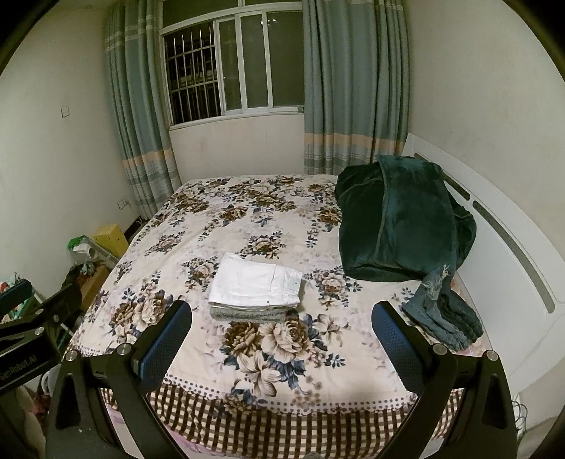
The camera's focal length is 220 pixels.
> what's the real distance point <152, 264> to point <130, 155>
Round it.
156 centimetres
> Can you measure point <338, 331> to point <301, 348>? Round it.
14 centimetres
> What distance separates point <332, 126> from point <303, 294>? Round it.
139 centimetres
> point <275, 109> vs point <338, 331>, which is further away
point <275, 109>
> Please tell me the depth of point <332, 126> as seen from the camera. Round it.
158 centimetres
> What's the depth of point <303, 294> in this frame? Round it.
83 centimetres
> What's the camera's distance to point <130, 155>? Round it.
175 centimetres
